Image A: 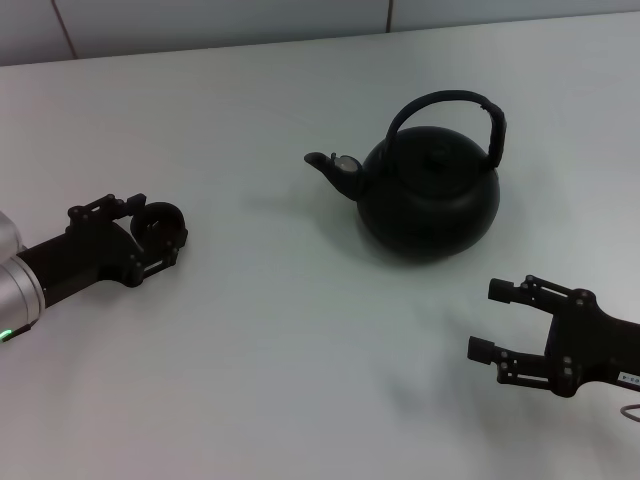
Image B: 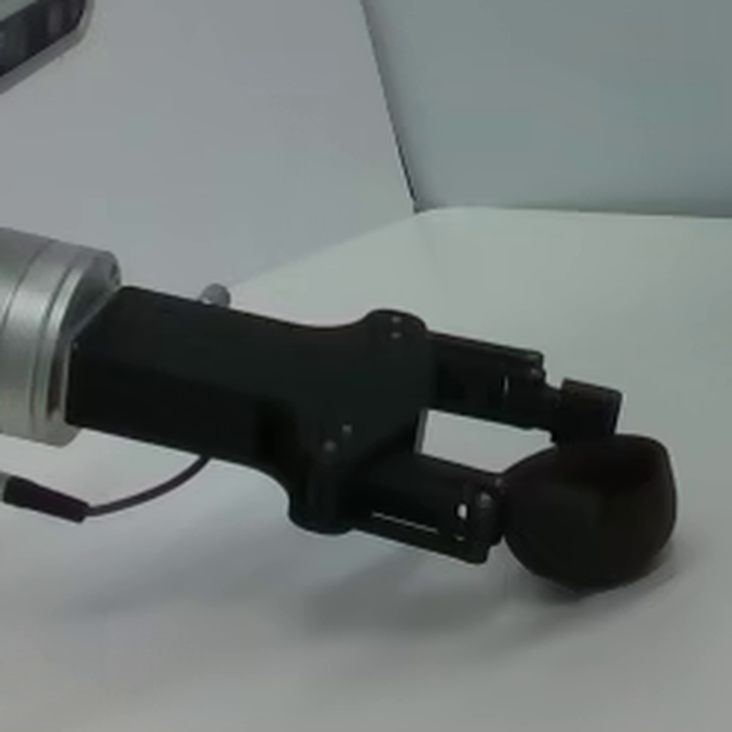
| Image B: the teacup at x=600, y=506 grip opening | 4.7 cm |
